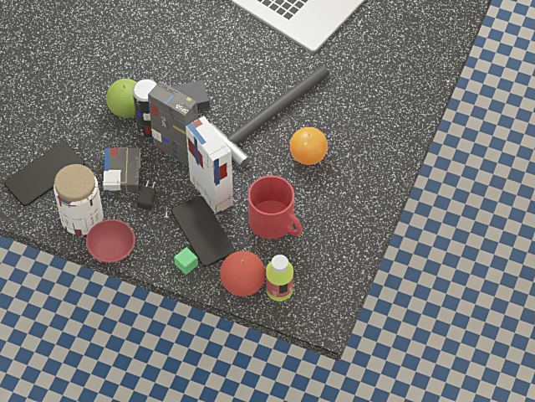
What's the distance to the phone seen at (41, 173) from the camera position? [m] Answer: 2.91 m
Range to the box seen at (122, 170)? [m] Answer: 2.89 m
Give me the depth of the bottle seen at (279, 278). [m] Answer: 2.71 m
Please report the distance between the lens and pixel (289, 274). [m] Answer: 2.72 m
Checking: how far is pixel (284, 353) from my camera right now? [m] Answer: 3.51 m
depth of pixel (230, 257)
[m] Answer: 2.75 m
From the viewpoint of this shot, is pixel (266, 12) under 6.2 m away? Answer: yes
